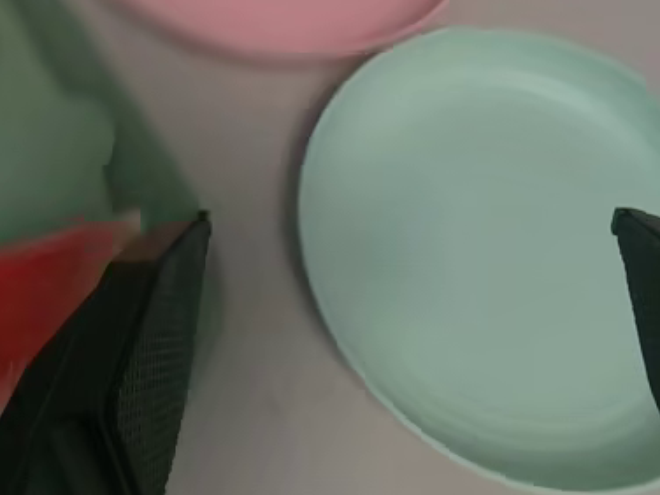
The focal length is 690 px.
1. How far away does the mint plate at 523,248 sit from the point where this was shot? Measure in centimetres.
approx. 27.0 cm
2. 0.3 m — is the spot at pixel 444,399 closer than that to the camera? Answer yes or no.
yes
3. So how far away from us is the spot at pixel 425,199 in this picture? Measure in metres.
approx. 0.270 m
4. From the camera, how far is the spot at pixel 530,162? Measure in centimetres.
approx. 28.5 cm
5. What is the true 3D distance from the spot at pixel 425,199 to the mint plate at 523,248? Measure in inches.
approx. 1.7 in
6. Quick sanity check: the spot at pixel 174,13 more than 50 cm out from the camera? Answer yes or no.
no
